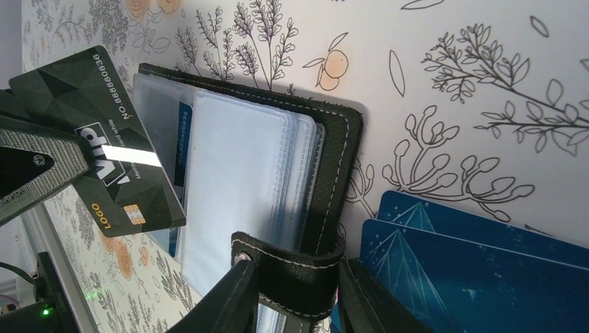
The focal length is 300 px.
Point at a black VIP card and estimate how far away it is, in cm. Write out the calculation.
Location: (74, 98)
Opposite edges: (55, 62), (137, 232)
Apparent span = √((137 - 55)² + (232 - 62)²) = 189 px
Physical span ≈ 8.4 cm
Depth = focal length × physical span / apparent span = 300 × 8.4 / 189 = 13.3 cm
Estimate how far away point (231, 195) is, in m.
0.12
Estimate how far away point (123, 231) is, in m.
0.15
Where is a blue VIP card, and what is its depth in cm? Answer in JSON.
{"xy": [405, 209], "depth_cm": 8.6}
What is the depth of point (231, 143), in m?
0.12
